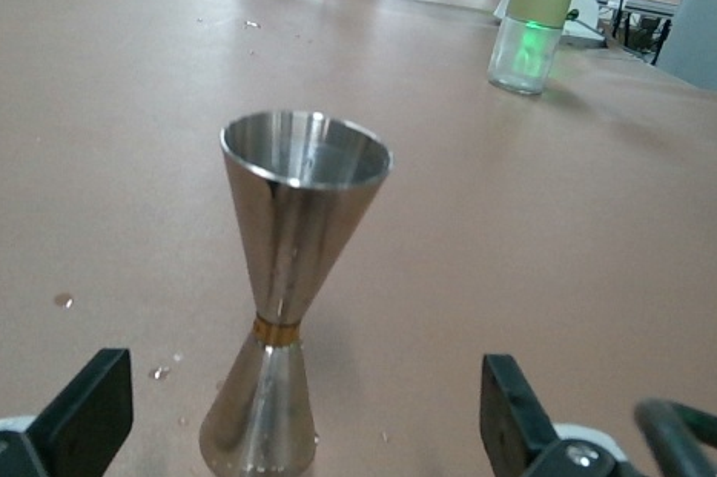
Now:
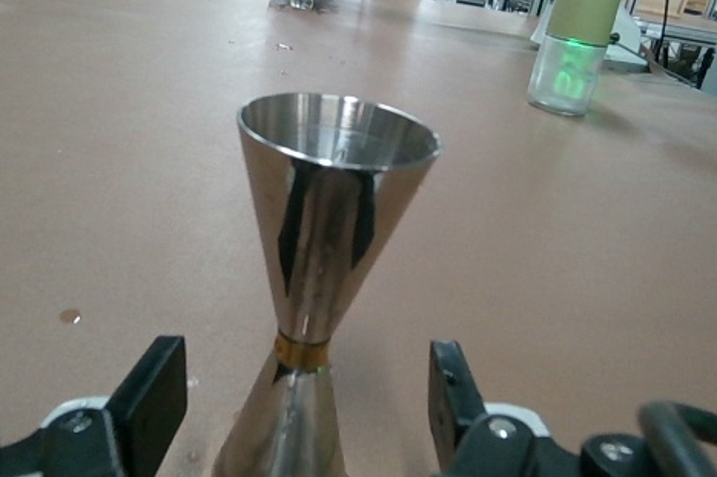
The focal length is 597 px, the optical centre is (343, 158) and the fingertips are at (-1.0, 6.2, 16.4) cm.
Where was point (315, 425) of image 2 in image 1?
[289, 393]
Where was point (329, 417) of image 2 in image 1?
[300, 385]
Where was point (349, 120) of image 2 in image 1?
[316, 134]
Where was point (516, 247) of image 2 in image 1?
[471, 225]
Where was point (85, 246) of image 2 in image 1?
[71, 233]
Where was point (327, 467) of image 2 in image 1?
[299, 427]
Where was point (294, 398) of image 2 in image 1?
[270, 369]
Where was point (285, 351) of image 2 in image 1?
[263, 331]
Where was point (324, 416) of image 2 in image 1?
[296, 384]
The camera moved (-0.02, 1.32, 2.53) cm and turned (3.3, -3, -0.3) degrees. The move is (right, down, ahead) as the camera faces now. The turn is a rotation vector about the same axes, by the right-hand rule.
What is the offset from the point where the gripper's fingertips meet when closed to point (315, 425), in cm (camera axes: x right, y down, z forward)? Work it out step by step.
Match in image 1: (289, 393)
Lens distortion: small
With the camera's turn undone = (289, 393) rotated by (-3.3, 3, 0.3) degrees = (318, 433)
Parallax in y = 433 - 425 = 8 px, too small to triangulate
Depth by eye: about 16.6 cm
Right of the camera = (x - centre x) * depth / focal length = (315 - 343) * 16.6 / 597 = -0.8 cm
Down from the camera = (y - centre y) * depth / focal length = (425 - 158) * 16.6 / 597 = 7.4 cm
Offset = (right, down, depth) - fingertips = (-0.8, 7.4, 16.6) - (-1.0, 6.2, 16.4) = (0.2, 1.2, 0.2) cm
If I closed now, would that point be between the fingertips? maybe
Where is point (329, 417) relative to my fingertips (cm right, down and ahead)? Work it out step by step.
Match in image 1: (300, 385)
Lens distortion: small
With the camera's turn undone = (300, 385) rotated by (-3.3, 3, 0.3) degrees = (329, 425)
Parallax in y = 425 - 417 = 8 px, too small to triangulate
Depth by eye: about 17.0 cm
Right of the camera = (x - centre x) * depth / focal length = (329 - 343) * 17.0 / 597 = -0.4 cm
Down from the camera = (y - centre y) * depth / focal length = (417 - 158) * 17.0 / 597 = 7.4 cm
Offset = (right, down, depth) - fingertips = (-0.4, 7.4, 17.0) - (-1.0, 6.2, 16.4) = (0.6, 1.2, 0.6) cm
If I closed now, would that point be between the fingertips? maybe
